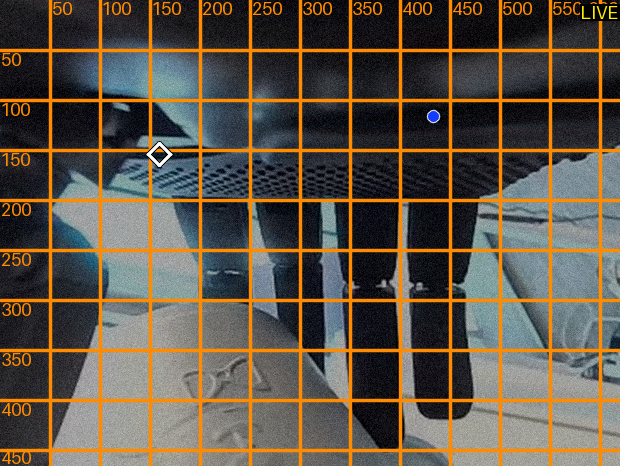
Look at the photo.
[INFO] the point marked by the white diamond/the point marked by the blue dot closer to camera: The point marked by the blue dot
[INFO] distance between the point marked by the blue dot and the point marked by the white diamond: 5 cm
